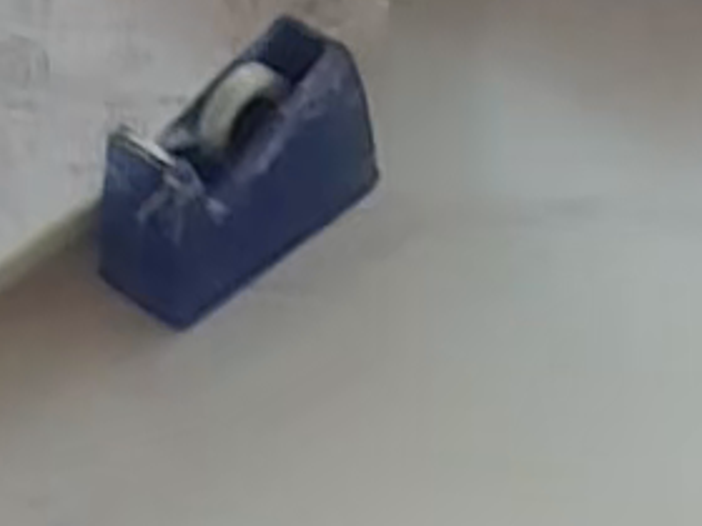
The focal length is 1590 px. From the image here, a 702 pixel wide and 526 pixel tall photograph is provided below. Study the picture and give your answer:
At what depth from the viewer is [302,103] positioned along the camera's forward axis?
27.14 inches

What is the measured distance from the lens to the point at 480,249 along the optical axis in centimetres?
75.8

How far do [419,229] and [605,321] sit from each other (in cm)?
11.2

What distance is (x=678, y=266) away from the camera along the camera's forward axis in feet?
2.559

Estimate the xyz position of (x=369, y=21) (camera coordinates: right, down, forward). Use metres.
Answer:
(0.009, -0.122, 0.813)

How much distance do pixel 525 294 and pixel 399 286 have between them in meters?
0.064

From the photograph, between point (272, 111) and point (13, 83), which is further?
point (13, 83)

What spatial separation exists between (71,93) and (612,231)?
0.272 meters

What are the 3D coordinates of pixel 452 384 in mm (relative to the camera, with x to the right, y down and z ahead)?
(51, 61, 797)

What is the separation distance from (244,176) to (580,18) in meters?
0.273

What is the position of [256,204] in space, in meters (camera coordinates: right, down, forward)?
(-0.041, -0.025, 0.686)

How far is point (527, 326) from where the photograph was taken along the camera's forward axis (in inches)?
30.99

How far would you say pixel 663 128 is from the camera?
89.5cm

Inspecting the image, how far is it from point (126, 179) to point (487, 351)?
224 millimetres

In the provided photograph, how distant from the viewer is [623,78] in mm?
884

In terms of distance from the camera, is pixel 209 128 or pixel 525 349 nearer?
pixel 209 128

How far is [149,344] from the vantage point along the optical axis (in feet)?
2.337

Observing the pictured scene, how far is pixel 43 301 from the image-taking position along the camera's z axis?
0.713 metres

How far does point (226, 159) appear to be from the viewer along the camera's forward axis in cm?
66.1

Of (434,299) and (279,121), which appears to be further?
(434,299)

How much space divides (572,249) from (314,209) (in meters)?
0.139
